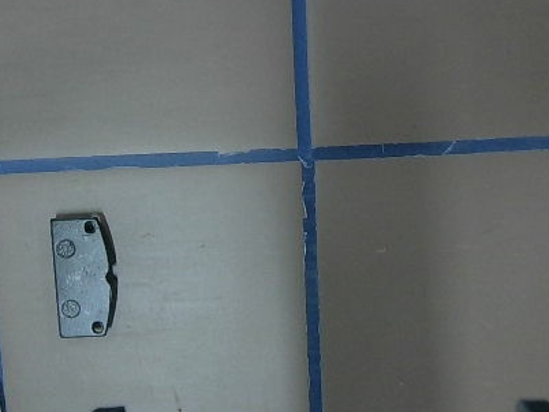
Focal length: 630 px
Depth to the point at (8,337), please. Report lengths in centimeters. 47.8 cm, roughly.
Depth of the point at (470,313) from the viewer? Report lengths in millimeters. About 476 mm from the camera.
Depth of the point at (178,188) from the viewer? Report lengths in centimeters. Depth: 46.1 cm.
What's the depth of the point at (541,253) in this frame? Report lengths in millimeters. The point at (541,253) sits about 469 mm away.
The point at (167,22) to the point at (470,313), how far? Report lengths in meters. Best guess: 0.307 m.
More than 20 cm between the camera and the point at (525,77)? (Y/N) Y
